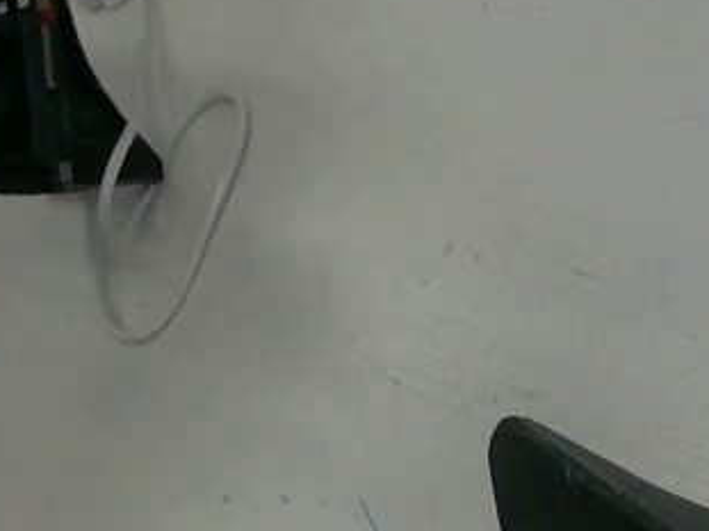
Check: point column 687, row 420 nearer than 500 millimetres to camera? Write 1 for yes and 0 for no. 1
Give me the direct distance from point column 71, row 281 to point column 587, row 131. Measure in mm. About 290 millimetres.
What's the distance to point column 142, row 317 from the camera position, in mm? Point column 142, row 317 sits about 483 millimetres away.
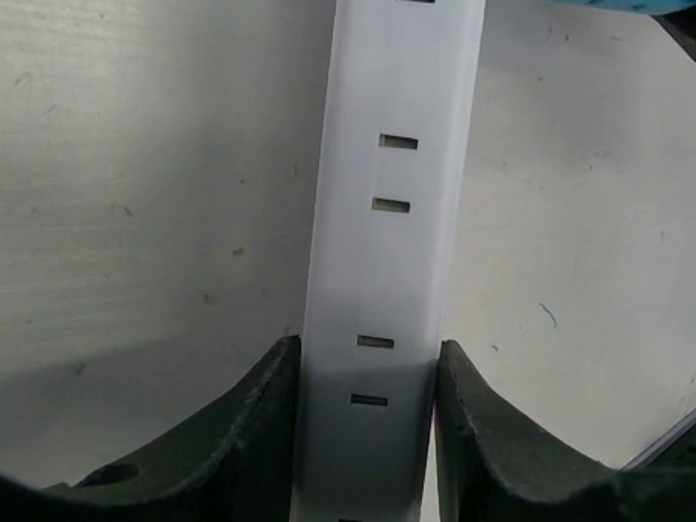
Check: point column 183, row 2 nearer than 300 millimetres to camera? Write 1 for yes and 0 for no. 1
Give me the direct distance from point column 383, row 521 to point column 183, row 2. Measure in mm. About 132 millimetres.
What's the distance to point column 265, row 409 from the camera position, in mm? Point column 265, row 409 sits about 103 millimetres away.
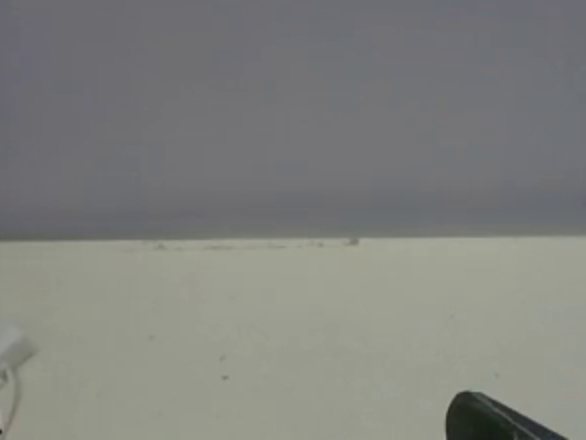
Check: point column 407, row 131 nearer than 610 millimetres to camera? Write 1 for yes and 0 for no. 0
Give me the direct distance from point column 289, row 141 to point column 23, row 185. Measure in mm. About 369 millimetres.
What's the distance to point column 289, row 141 from the camera position, in mm? Point column 289, row 141 sits about 850 millimetres away.
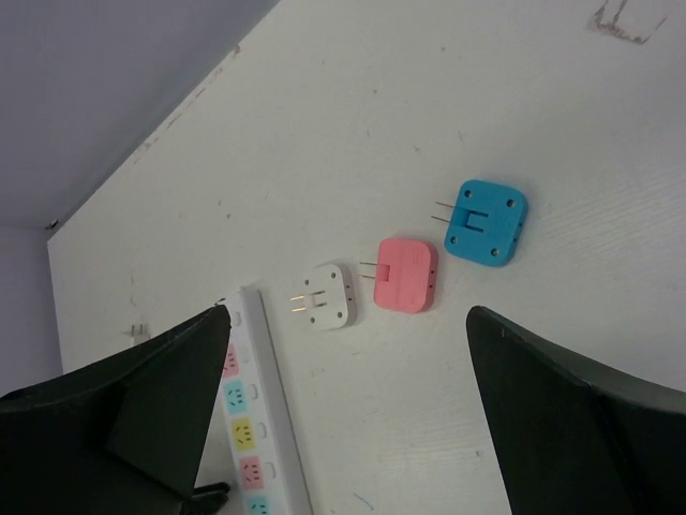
Check: point column 294, row 248 nearer than 1000 millimetres to camera? Write 1 for yes and 0 for no. 1
Give me the direct distance from point column 294, row 248 to point column 41, row 307. Measure in mm. About 705 millimetres.
What's the distance to point column 41, row 307 from the camera position, in mm? Point column 41, row 307 sits about 864 millimetres away.
